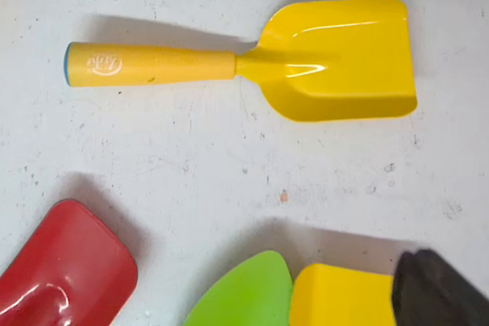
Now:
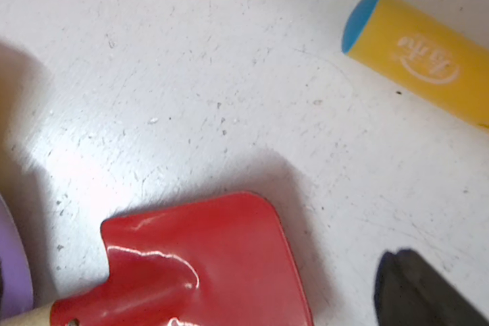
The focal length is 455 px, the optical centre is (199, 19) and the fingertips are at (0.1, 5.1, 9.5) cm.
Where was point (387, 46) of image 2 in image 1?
[84, 68]
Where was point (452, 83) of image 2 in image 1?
[121, 68]
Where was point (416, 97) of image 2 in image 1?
[129, 89]
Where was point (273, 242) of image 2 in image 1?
[92, 226]
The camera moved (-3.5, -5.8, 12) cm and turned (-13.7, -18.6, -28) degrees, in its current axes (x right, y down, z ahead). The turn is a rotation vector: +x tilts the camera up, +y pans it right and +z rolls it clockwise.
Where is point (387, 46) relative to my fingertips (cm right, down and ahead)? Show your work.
Match in image 1: (84, 68)
Lens distortion: small
Without the rotation = (84, 68) rotated by (13.7, 18.6, 28) degrees = (246, -61)
Disparity in x = 246 - 387 = -141 px
Pixels from centre = 246 - 199 = 47 px
Depth = (focal length * move right - pixels from centre * move ahead) / disparity = (455 * (-3.5) - 47 * 12) / (-141) = (-1592.5 - 564) / (-141) = -2156.5 / (-141) = 15.3 cm
Right of the camera = (x - centre x) * depth / focal length = (387 - 199) * 15.3 / 455 = 6.3 cm
Down from the camera = (y - centre y) * depth / focal length = (46 - 19) * 15.3 / 455 = 0.9 cm
From the fingertips = (right, down, depth) - fingertips = (6.3, 0.9, 15.3) - (0.1, 5.1, 9.5) = (6.2, -4.2, 5.8) cm
Between the fingers? no
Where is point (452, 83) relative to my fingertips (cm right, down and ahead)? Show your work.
Match in image 1: (121, 68)
Lens distortion: small
Without the rotation = (121, 68) rotated by (13.7, 18.6, 28) degrees = (277, -45)
Disparity in x = 277 - 452 = -175 px
Pixels from centre = 277 - 199 = 78 px
Depth = (focal length * move right - pixels from centre * move ahead) / disparity = (455 * (-3.5) - 78 * 12) / (-175) = (-1592.5 - 936) / (-175) = -2528.5 / (-175) = 14.4 cm
Right of the camera = (x - centre x) * depth / focal length = (452 - 199) * 14.4 / 455 = 8.0 cm
Down from the camera = (y - centre y) * depth / focal length = (83 - 19) * 14.4 / 455 = 2.0 cm
From the fingertips = (right, down, depth) - fingertips = (8.0, 2.0, 14.4) - (0.1, 5.1, 9.5) = (7.9, -3.1, 4.9) cm
Between the fingers? no
